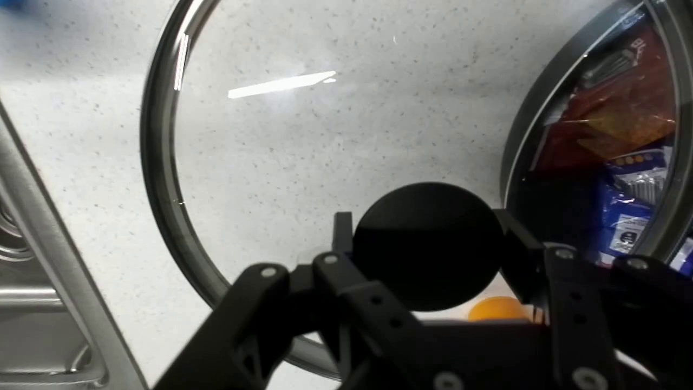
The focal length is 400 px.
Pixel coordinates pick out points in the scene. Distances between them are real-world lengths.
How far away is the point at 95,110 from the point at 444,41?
0.263 m

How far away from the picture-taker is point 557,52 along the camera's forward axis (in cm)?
24.4

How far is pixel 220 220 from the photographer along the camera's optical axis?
35.0cm

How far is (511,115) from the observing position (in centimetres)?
28.9

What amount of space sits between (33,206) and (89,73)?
0.484ft

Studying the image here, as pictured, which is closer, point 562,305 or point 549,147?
point 562,305

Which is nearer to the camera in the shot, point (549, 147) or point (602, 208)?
point (549, 147)

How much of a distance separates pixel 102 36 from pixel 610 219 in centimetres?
39.1

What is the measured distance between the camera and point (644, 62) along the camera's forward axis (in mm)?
217

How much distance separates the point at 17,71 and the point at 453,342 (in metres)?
0.356

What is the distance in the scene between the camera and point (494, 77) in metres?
0.275

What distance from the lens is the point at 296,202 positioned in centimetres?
33.6

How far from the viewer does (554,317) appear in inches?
3.36

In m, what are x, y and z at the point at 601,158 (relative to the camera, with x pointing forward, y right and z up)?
(0.261, 0.166, 0.021)

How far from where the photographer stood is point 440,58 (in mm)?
270

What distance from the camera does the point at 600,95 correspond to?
22.5 centimetres

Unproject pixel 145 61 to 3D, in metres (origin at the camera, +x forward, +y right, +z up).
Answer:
(0.281, -0.145, 0.091)

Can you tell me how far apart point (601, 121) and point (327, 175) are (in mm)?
191

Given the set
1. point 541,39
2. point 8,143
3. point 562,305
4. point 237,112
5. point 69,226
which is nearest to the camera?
point 562,305

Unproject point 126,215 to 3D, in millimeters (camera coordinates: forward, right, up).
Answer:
(352, -199, -23)

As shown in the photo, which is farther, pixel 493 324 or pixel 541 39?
pixel 541 39

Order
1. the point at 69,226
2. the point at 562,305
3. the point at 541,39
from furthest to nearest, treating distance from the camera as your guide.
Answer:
the point at 69,226, the point at 541,39, the point at 562,305

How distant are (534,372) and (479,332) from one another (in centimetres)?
1.4
